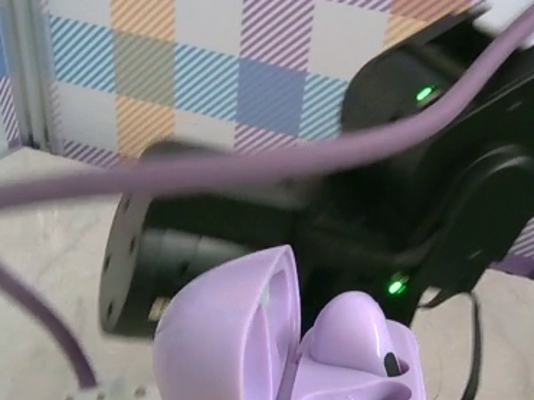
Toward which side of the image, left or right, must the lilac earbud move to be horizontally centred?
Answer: left
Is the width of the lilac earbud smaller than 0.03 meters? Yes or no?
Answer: yes
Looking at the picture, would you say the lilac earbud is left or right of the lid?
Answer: right
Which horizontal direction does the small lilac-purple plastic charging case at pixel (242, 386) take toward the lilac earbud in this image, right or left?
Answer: right
